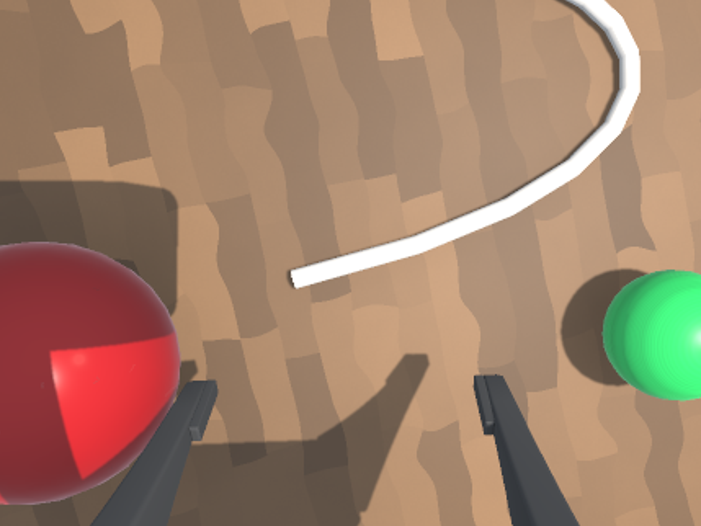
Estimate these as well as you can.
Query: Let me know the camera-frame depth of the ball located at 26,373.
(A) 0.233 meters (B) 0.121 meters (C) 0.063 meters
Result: B
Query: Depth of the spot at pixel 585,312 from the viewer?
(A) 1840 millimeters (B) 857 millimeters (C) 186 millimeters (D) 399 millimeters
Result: C
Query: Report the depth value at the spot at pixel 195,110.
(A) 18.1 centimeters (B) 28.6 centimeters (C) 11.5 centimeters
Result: A
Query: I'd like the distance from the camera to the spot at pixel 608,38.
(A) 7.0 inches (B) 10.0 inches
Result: A
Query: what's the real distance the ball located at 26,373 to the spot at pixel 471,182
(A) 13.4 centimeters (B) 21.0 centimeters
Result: A
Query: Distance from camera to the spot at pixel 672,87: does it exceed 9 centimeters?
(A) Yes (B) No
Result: A
